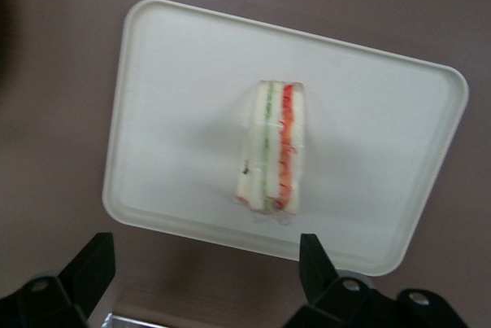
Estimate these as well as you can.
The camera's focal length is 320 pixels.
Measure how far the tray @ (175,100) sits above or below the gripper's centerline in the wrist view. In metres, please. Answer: up by 0.060
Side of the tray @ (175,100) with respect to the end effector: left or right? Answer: left
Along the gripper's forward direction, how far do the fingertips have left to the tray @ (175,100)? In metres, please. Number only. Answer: 0.211
